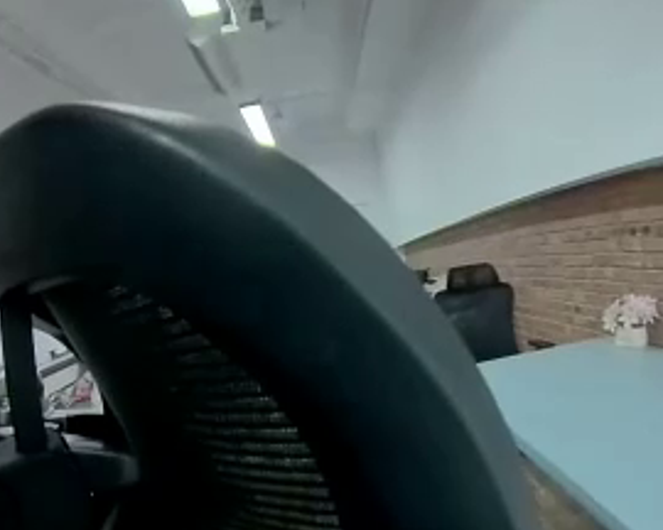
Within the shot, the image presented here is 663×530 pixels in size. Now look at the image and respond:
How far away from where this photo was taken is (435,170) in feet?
10.76

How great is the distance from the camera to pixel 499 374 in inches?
45.06

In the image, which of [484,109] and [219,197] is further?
[484,109]

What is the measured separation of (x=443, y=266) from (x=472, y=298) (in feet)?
5.04

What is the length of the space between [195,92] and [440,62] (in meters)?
2.76

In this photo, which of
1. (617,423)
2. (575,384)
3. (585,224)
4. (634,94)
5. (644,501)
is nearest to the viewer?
(644,501)

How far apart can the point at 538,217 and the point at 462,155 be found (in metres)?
0.90

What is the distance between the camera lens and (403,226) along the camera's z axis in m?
4.80

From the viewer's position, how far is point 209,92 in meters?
4.42

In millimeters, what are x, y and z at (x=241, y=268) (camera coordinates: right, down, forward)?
(-15, 0, 65)

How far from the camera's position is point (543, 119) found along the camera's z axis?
1.60 m

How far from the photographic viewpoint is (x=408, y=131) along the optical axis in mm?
4002

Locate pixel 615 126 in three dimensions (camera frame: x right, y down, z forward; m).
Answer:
(0.956, -0.586, 1.141)

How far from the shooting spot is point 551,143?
1.57m

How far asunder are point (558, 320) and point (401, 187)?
3.16 m

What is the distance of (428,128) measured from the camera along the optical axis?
332.2 cm

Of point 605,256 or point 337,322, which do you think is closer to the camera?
point 337,322

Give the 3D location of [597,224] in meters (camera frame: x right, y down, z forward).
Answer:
(1.145, -0.261, 1.433)

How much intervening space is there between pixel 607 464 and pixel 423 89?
3450mm

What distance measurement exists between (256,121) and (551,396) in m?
4.09

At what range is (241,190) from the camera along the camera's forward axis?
0.07 m

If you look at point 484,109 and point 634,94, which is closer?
point 634,94

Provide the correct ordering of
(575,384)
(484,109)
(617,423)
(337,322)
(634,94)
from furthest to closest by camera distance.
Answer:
1. (484,109)
2. (634,94)
3. (575,384)
4. (617,423)
5. (337,322)
